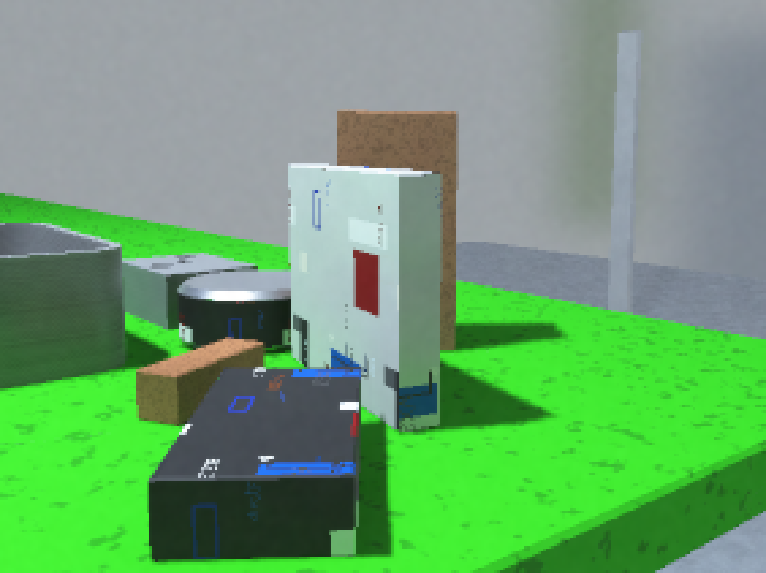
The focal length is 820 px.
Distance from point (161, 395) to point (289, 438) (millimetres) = 104
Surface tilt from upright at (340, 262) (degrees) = 0
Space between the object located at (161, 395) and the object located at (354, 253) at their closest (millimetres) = 28
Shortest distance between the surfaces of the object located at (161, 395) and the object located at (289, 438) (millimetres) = 16
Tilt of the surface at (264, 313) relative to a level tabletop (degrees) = 89
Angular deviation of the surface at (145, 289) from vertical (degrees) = 0
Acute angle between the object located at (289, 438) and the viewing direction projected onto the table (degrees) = 0
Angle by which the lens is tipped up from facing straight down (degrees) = 80
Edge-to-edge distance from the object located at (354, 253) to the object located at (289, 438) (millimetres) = 8
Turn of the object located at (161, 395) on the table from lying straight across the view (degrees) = 64
